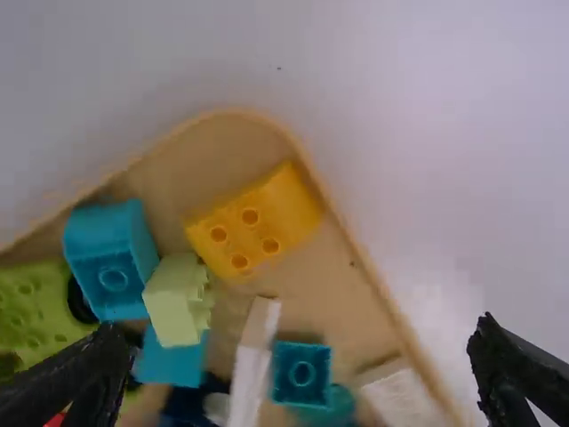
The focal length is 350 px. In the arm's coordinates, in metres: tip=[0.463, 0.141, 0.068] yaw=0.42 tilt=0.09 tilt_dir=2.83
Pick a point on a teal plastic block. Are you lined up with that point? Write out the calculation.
Teal plastic block: pixel (107, 258)
Spot straight below the gripper: (302, 237)
Gap right in the picture ≈ -0.089 m
Gap up in the picture ≈ -0.012 m
Picture right, in the arm's axes = (cos(yaw), sin(yaw)) = (cos(0.42), sin(0.42)) = (0.913, 0.408)
Picture up, in the arm's axes = (-sin(yaw), cos(yaw)) = (-0.408, 0.913)
Move = gap right * picture right + gap up * picture up = -0.089 * (0.913, 0.408) + (-0.012) * (-0.408, 0.913) = (-0.076, -0.047) m
New position = tip + move = (0.463, 0.141) + (-0.076, -0.047) = (0.387, 0.094) m
Distance to move = sqrt((-0.076)^2 + (-0.047)^2) = 0.089 m
Lined up (within 0.02 m)? 0.089 >= 0.02, so no
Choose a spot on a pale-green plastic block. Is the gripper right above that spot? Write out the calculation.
Pale-green plastic block: pixel (175, 299)
Spot straight below the gripper: (302, 237)
Gap right in the picture ≈ -0.057 m
Gap up in the picture ≈ -0.027 m
Picture right, in the arm's axes = (cos(yaw), sin(yaw)) = (cos(0.42), sin(0.42)) = (0.913, 0.408)
Picture up, in the arm's axes = (-sin(yaw), cos(yaw)) = (-0.408, 0.913)
Move = gap right * picture right + gap up * picture up = -0.057 * (0.913, 0.408) + (-0.027) * (-0.408, 0.913) = (-0.041, -0.048) m
New position = tip + move = (0.463, 0.141) + (-0.041, -0.048) = (0.422, 0.093) m
Distance to move = sqrt((-0.041)^2 + (-0.048)^2) = 0.063 m
Lined up (within 0.02 m)? 0.063 >= 0.02, so no
